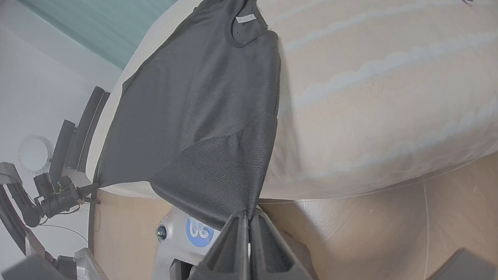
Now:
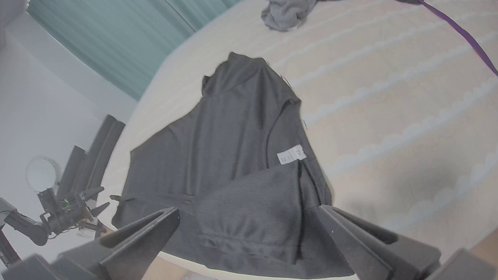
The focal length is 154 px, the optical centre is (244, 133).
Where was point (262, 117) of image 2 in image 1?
[229, 32]
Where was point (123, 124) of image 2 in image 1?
[108, 94]
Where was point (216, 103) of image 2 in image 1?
[193, 36]
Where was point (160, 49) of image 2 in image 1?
[147, 16]
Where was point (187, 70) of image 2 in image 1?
[172, 24]
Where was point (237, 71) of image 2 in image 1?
[214, 9]
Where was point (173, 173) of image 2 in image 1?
[151, 98]
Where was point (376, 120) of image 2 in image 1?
[324, 15]
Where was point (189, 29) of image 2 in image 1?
out of view
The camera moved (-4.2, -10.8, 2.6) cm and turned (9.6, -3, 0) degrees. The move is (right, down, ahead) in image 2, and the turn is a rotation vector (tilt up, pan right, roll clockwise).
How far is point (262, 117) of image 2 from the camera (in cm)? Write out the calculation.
Match in image 1: (229, 32)
Lens distortion: too large to triangulate
Depth by eye ≈ 23.7 cm
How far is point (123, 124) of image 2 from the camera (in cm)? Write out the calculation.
Match in image 1: (108, 94)
Lens distortion: too large to triangulate
Depth by eye ≈ 197.0 cm
